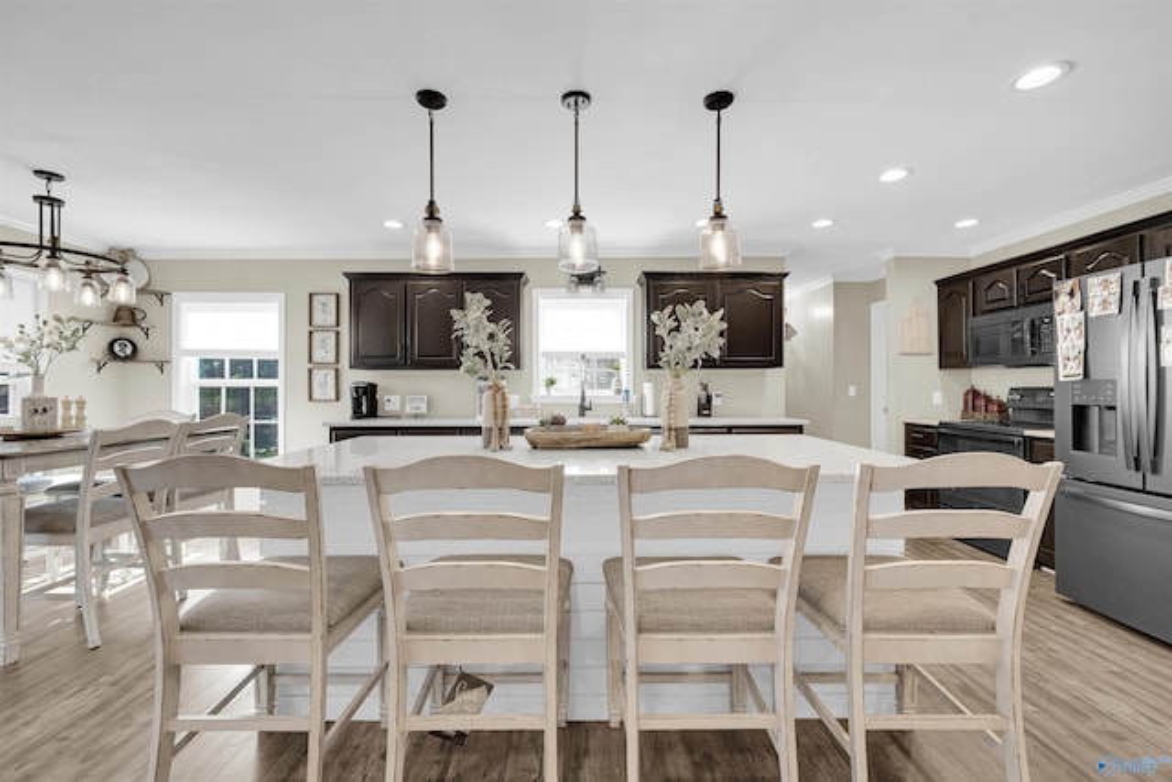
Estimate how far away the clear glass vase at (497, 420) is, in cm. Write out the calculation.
Edge pixels: (495, 381), (496, 451)
Actual span ≈ 29.5 cm
Span in the image = sqrt((496 - 495)^2 + (451 - 381)^2) = 70 px
Focal length ≈ 570 px
Depth = focal length * actual span / span in the image = 570 * 29.5 / 70 = 240.2 cm
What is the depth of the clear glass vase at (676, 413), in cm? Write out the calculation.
Edge pixels: (674, 374), (675, 450)
Actual span ≈ 32.3 cm
Span in the image = sqrt((675 - 674)^2 + (450 - 374)^2) = 76 px
Depth = focal length * actual span / span in the image = 570 * 32.3 / 76 = 242.2 cm
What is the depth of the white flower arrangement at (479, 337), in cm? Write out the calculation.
Edge pixels: (479, 292), (486, 382)
Actual span ≈ 36.3 cm
Span in the image = sqrt((486 - 479)^2 + (382 - 292)^2) = 90 px
Depth = focal length * actual span / span in the image = 570 * 36.3 / 90 = 229.9 cm
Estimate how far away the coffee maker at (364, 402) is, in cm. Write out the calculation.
Edge pixels: (364, 381), (364, 418)
Actual span ≈ 32.8 cm
Span in the image = 418 - 381 = 37 px
Depth = focal length * actual span / span in the image = 570 * 32.8 / 37 = 505.3 cm
